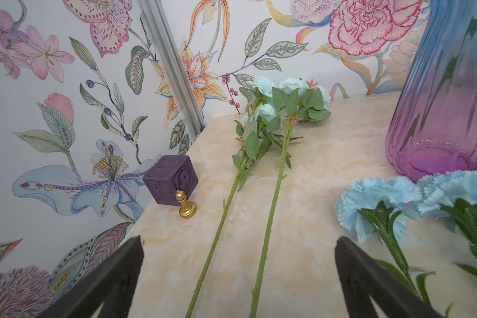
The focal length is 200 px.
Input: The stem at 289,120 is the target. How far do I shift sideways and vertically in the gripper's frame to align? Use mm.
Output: 86 to the right and 40 down
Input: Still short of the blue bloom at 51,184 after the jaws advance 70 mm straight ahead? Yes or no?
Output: Yes.
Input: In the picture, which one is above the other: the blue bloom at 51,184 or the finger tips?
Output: The blue bloom at 51,184.
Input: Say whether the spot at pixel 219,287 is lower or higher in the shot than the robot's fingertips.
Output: Lower.
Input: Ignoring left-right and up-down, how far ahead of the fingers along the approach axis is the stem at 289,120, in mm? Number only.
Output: 251
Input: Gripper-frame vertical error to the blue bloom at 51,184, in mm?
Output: 86 down
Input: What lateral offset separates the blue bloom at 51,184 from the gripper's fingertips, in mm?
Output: 256 to the left
